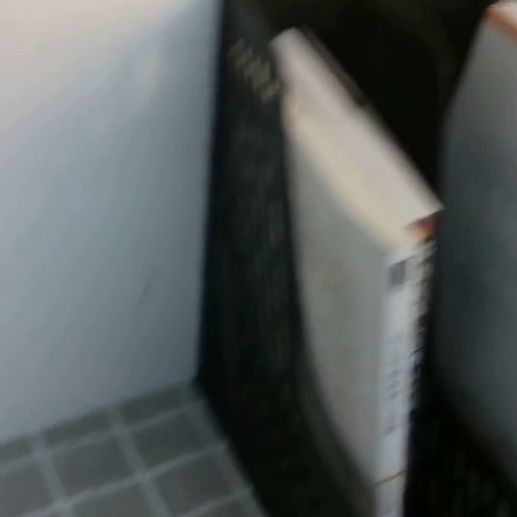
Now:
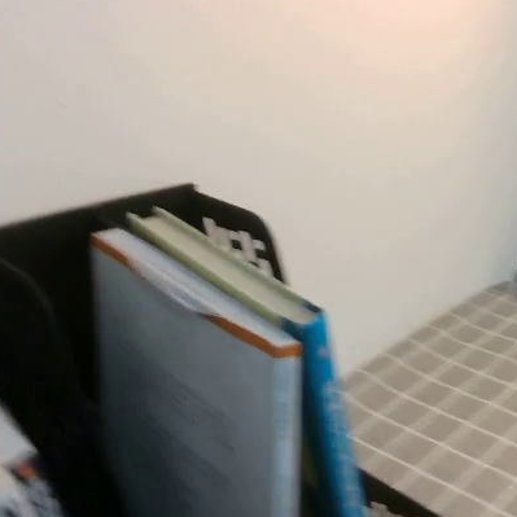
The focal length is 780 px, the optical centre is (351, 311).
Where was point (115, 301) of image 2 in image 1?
[491, 85]
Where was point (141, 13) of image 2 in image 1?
out of view
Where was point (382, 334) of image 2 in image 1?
out of view
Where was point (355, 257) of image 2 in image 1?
out of view
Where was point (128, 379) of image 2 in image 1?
[471, 174]
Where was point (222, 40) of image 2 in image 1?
out of view
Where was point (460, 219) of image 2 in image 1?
out of view
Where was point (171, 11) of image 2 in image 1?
out of view
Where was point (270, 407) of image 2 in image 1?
out of view
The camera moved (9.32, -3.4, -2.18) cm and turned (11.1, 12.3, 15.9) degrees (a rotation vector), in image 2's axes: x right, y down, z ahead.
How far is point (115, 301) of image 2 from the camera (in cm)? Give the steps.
Same point in image 1: (491, 85)
Lens distortion: small
Without the rotation = (491, 85) rotated by (-11.1, -12.3, -15.9) degrees = (278, 236)
Disparity in x = 278 - 115 = 163 px
Pixels from centre = 278 - 351 = -73 px
Depth = (focal length × move right - pixels from centre × move ahead) / disparity = (780 × 9.32 - (-73) × (-2.18)) / 163 = (7269.6 - 159.14) / 163 = 7110.46 / 163 = 43.6 cm
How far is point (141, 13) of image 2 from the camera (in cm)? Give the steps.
Same point in image 1: out of view, so can't triangulate
Estimated depth ≈ 52.2 cm
